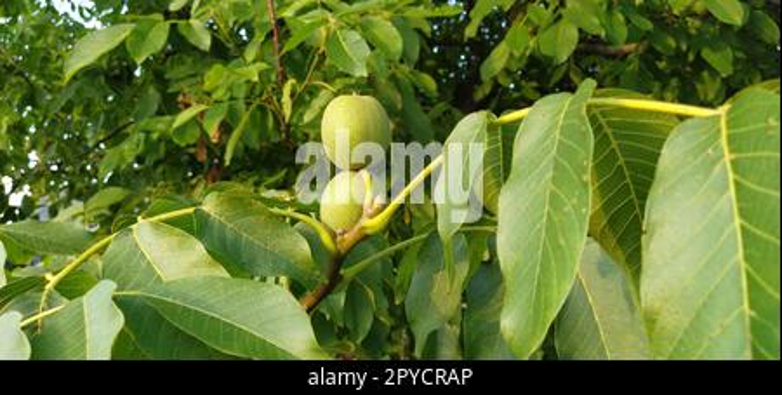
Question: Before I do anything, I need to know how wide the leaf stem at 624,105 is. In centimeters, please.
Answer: 0.4 cm

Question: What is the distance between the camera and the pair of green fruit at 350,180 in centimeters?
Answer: 80.0 cm

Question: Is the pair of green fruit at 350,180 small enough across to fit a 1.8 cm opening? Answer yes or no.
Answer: No

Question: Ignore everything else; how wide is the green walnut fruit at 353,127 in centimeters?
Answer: 4.8 cm

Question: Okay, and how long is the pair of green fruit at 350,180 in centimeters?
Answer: 8.9 cm

